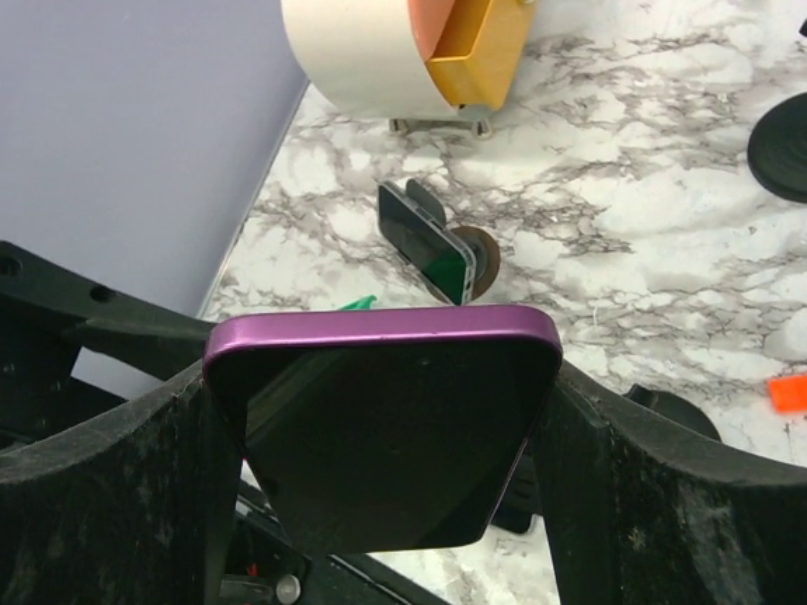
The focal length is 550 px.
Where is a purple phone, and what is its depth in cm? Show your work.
Position in the image: (390, 417)
Endpoints: (244, 436), (533, 424)
Apparent span = √((533 − 244)² + (436 − 424)²) = 289 px
Actual span ≈ 6.5 cm
Depth = focal length × actual span ÷ apparent span = 550 × 6.5 ÷ 289 = 12.4 cm
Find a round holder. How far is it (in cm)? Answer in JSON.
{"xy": [802, 170], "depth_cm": 48.2}
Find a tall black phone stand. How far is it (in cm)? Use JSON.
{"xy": [802, 142], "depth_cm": 48.7}
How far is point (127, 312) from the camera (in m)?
0.22
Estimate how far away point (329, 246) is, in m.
0.74
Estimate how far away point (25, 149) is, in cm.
62.5
